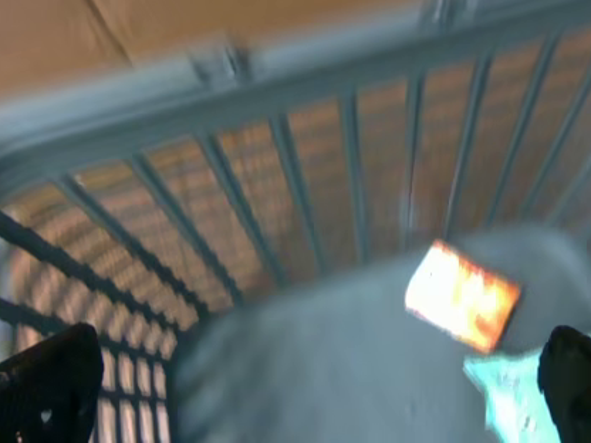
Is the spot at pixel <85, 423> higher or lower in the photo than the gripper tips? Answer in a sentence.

In the photo, the spot at pixel <85, 423> appears lower than the gripper tips.

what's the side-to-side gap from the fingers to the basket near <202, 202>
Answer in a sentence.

Lining my fingers up with the basket near <202, 202> takes a sideways move of 6.6 cm to the left.

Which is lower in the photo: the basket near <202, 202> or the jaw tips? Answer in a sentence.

In the photo, the jaw tips appear lower than the basket near <202, 202>.

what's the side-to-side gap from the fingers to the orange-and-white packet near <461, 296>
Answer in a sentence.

Lining my fingers up with the orange-and-white packet near <461, 296> takes a sideways move of 11.1 cm to the right.

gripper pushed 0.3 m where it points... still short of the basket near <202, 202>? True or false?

False

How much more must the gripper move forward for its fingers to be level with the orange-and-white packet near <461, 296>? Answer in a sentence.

Projected onto the approach axis, the distance from the fingertips to the orange-and-white packet near <461, 296> comes to 21.3 cm.

